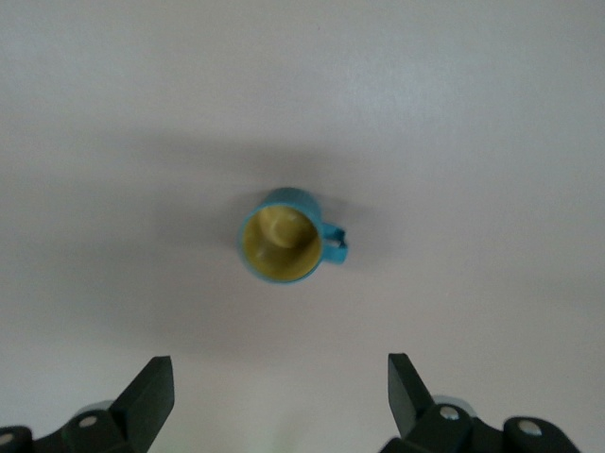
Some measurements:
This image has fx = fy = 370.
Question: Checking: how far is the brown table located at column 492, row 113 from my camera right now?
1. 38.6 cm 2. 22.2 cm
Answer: 1

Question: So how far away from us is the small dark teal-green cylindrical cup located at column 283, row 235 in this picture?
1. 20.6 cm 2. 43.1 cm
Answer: 2

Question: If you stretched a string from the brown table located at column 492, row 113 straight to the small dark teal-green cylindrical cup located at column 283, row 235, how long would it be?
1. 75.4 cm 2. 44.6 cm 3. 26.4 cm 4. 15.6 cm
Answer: 3

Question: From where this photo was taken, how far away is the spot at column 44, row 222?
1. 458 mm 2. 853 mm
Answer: 1

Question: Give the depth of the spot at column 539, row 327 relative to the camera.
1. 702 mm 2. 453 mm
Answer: 2

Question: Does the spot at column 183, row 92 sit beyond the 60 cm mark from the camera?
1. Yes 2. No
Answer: 2

